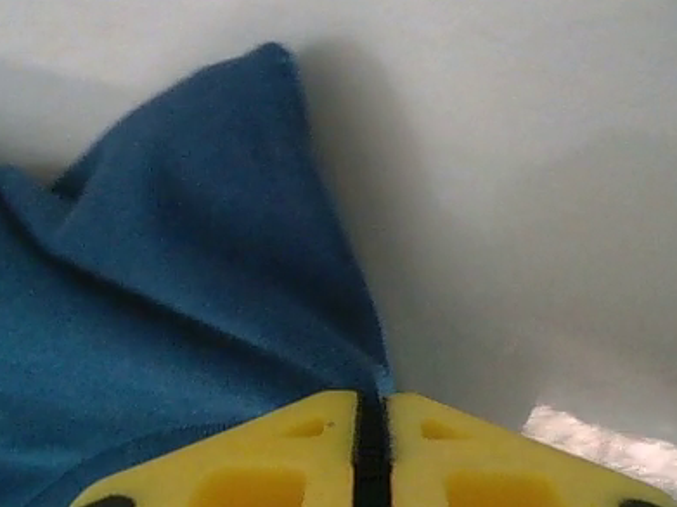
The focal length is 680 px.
**Work out how far the gripper fingertips are from the inside-out t-shirt at (23,338). Give it in cm.**
8.5cm.

